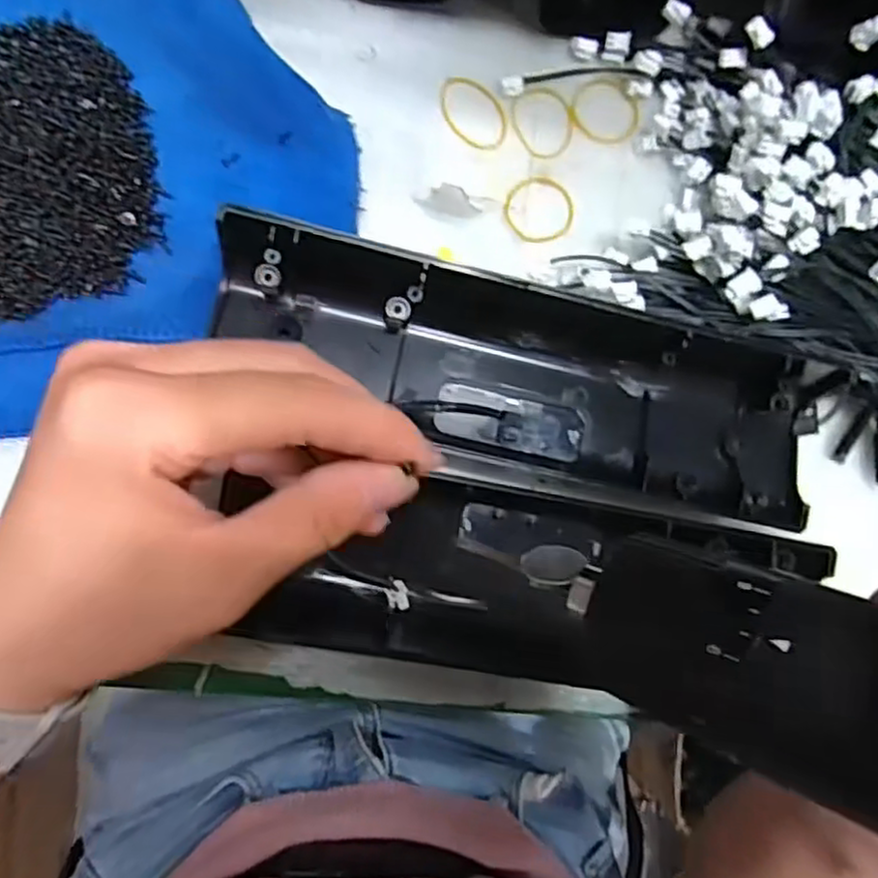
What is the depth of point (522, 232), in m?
0.299
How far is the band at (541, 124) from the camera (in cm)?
30.3
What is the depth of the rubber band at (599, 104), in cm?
30.8
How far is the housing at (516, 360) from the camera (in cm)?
27.7
